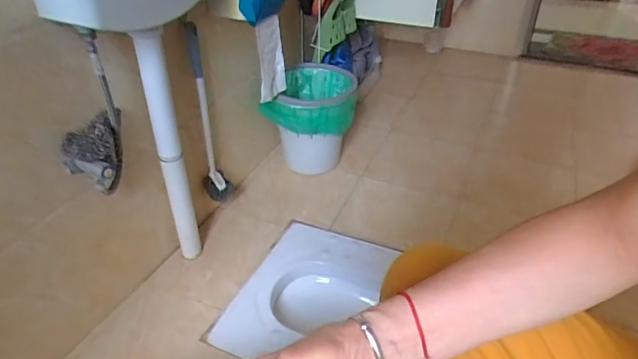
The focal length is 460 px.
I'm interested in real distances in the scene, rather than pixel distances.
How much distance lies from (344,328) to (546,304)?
0.154 meters

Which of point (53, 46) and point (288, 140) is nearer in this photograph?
point (53, 46)

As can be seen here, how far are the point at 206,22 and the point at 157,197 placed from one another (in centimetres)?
41.7

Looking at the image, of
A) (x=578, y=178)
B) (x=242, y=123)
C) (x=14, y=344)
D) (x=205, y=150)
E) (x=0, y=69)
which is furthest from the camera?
(x=578, y=178)

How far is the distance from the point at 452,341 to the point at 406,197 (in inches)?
40.61

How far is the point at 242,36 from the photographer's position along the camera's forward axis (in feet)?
3.581

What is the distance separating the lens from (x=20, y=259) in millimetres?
763

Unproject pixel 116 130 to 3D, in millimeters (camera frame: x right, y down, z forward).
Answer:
(-369, -90, 841)

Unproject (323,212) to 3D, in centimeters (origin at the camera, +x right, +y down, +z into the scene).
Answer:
(1.2, 9.0, 127.0)

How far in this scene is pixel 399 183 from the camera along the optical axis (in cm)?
138.3

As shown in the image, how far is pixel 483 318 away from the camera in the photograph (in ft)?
1.119

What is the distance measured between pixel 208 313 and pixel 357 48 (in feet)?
3.852

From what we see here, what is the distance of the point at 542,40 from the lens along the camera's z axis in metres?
2.186

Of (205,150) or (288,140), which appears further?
(288,140)

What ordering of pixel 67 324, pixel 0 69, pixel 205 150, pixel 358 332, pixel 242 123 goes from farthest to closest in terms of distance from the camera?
1. pixel 242 123
2. pixel 205 150
3. pixel 67 324
4. pixel 0 69
5. pixel 358 332

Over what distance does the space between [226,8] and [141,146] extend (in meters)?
0.348

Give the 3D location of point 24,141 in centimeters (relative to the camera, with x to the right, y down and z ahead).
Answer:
(-45.8, -5.9, 71.9)

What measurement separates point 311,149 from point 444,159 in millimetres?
453

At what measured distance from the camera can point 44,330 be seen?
0.819m

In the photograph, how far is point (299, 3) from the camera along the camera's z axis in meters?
1.401

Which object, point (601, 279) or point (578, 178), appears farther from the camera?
point (578, 178)

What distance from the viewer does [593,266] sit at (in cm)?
33.8

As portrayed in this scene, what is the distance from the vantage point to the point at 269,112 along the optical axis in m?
1.224
